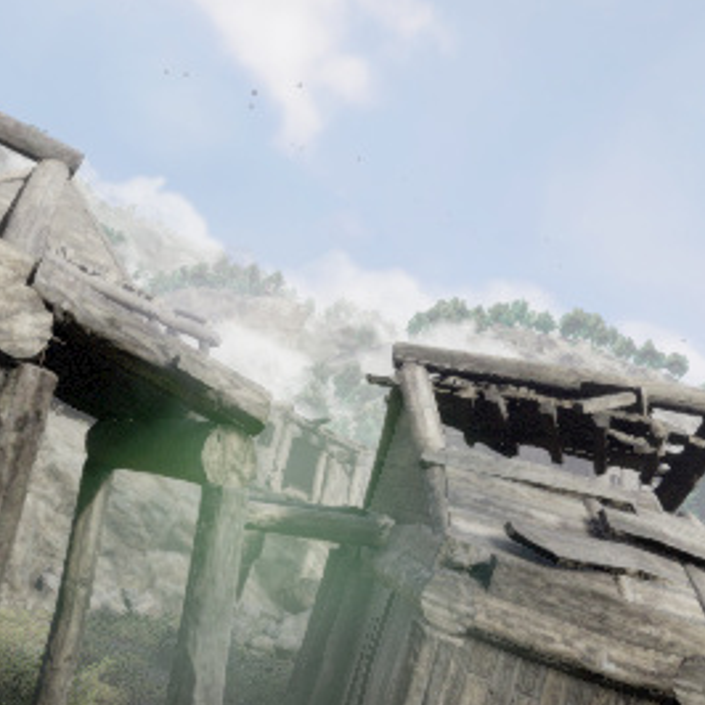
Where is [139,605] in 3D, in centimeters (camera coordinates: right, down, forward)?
(-553, 627, 2215)

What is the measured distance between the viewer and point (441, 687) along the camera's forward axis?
9352mm

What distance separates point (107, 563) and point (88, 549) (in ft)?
46.4

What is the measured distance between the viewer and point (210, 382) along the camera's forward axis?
7288 millimetres

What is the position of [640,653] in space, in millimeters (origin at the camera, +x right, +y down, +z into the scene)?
(2740, 2892, 9816)

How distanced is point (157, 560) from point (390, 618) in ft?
49.2

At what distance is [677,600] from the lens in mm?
10420

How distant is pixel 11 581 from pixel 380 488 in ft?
34.4

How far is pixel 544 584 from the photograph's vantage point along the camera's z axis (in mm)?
9892

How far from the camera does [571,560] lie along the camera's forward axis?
33.6 ft

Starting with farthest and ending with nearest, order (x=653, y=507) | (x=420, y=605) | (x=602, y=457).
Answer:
(x=602, y=457)
(x=653, y=507)
(x=420, y=605)

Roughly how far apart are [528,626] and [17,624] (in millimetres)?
11205

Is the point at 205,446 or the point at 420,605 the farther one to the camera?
the point at 420,605

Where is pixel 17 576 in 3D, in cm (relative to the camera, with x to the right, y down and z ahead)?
(-843, 552, 2121)

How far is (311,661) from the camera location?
15.9 m

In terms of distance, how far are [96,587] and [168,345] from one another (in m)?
17.1

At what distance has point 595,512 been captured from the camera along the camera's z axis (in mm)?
11546

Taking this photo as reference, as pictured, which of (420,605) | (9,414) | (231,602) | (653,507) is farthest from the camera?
(653,507)

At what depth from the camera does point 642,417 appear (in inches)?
536

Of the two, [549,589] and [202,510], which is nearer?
[202,510]

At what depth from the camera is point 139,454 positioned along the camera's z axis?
30.3ft

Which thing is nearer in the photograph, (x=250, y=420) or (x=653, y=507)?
(x=250, y=420)

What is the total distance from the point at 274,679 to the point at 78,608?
8600 mm
